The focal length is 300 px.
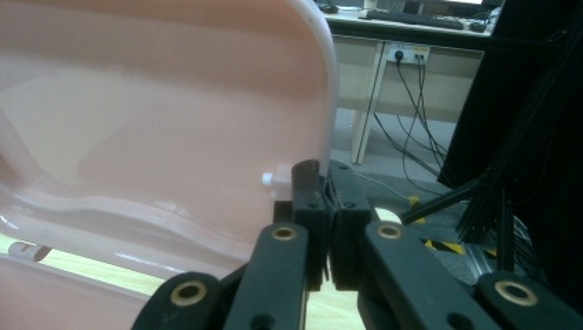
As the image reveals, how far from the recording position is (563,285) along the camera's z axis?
974 millimetres

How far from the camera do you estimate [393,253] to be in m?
0.065

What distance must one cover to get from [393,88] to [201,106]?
4.571ft

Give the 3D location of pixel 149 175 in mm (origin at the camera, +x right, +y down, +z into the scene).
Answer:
(-94, 6, 197)

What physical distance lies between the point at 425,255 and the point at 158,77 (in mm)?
170

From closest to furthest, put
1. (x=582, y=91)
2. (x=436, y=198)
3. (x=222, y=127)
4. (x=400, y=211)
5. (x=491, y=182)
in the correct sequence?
1. (x=222, y=127)
2. (x=582, y=91)
3. (x=491, y=182)
4. (x=436, y=198)
5. (x=400, y=211)

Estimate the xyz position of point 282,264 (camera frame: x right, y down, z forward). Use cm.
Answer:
(-0.2, 2.0, 6.2)

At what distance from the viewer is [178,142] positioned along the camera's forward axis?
18.6 cm

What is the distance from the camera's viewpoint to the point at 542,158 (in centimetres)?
104.2

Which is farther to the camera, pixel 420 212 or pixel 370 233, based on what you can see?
pixel 420 212

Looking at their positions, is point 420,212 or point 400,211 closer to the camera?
point 420,212

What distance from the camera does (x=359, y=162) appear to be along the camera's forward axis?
1665 millimetres

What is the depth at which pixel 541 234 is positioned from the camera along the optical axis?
3.566 ft

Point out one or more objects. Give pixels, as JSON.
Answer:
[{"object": "small white peg", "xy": [270, 179]}]

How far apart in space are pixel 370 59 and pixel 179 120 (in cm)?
136.4

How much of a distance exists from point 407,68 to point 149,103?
138.1 centimetres

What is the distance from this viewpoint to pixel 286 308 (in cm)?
5.1

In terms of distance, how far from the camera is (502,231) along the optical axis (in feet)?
3.469
